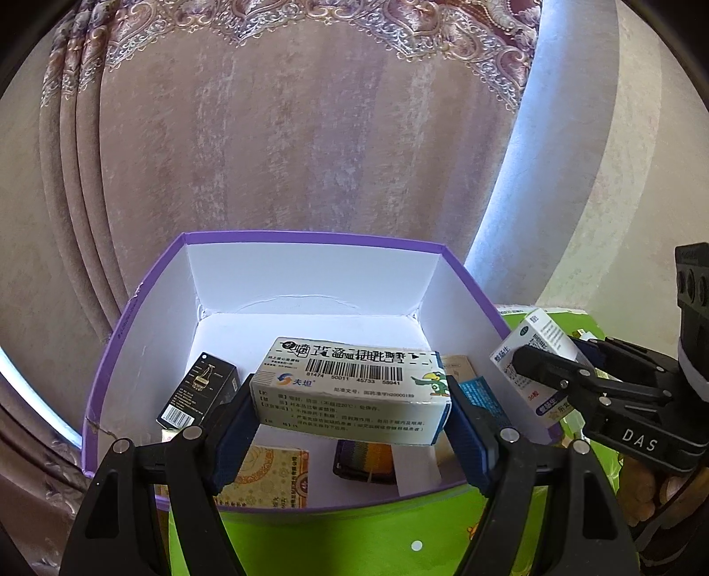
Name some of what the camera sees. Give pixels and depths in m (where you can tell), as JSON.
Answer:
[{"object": "yellow patterned carton", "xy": [270, 476]}, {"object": "open purple-edged white box", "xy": [309, 274], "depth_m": 0.282}, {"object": "green parrot", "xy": [436, 385], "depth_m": 0.091}, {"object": "blue packet", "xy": [481, 397], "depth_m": 0.195}, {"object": "black carton", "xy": [197, 389], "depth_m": 0.190}]

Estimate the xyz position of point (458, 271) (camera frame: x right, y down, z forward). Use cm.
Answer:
(11.0, -2.9, 26.2)

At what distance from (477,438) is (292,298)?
25.3 cm

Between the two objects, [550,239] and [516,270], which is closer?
[550,239]

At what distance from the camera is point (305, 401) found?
8.7 cm

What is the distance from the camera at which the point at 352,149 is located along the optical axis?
419 mm

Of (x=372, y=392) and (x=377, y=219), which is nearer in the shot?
(x=372, y=392)

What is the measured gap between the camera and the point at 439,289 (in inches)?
11.42

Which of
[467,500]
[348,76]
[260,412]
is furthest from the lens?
[348,76]

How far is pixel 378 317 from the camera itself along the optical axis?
32.5 centimetres

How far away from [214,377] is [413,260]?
23.0cm

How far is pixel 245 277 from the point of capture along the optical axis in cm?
27.1

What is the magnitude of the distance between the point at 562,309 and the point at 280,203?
0.612 m

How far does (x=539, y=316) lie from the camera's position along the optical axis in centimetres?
16.9

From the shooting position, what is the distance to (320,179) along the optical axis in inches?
17.67

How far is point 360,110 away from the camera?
0.374 metres

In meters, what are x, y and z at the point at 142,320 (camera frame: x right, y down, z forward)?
(-0.164, 0.016, 0.167)

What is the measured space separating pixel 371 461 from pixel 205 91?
557mm
